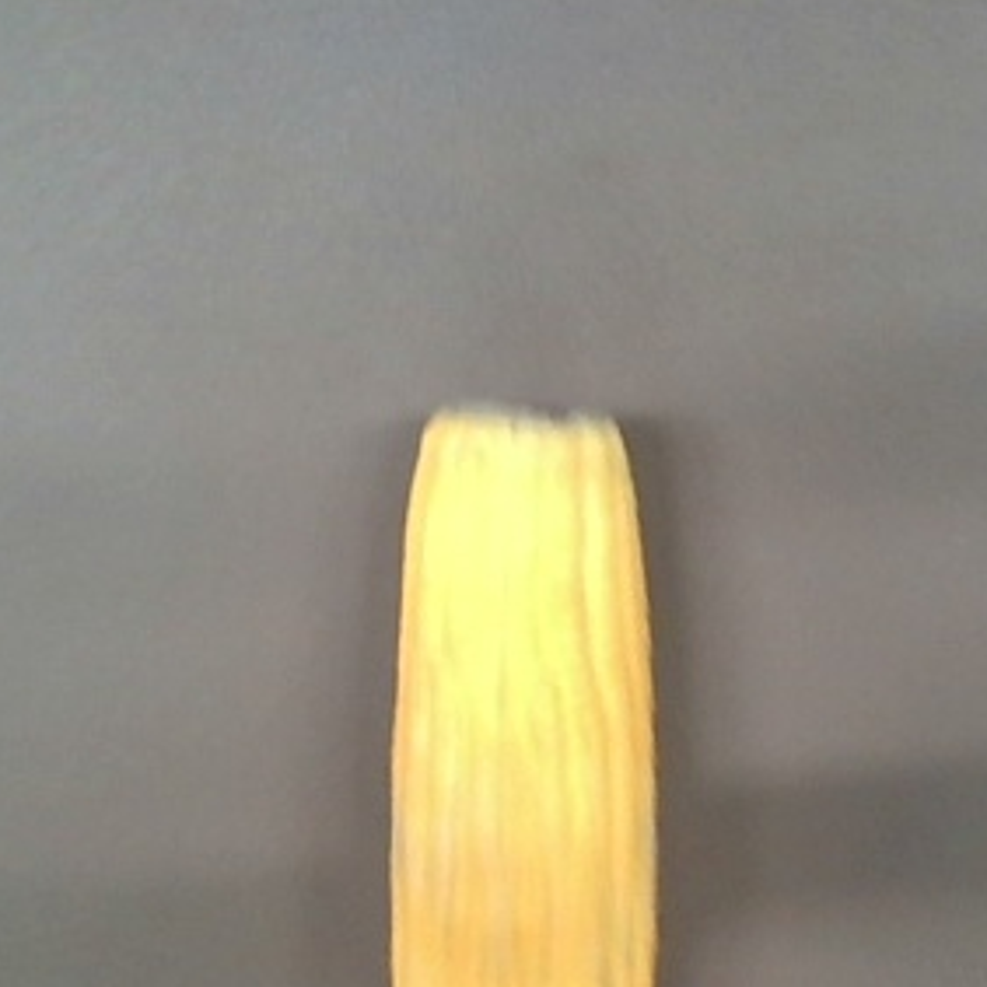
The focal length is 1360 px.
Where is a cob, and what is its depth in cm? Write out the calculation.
Position in the image: (530, 810)
Edge pixels: (393, 819), (656, 819)
Span in pixels = 656 - 393 = 263 px
Actual span ≈ 4.8 cm
Distance from the camera = focal length · actual span / span in pixels = 1360 · 4.8 / 263 = 24.8 cm
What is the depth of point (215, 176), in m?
0.245
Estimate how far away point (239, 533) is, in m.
0.265
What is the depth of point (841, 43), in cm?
23.3
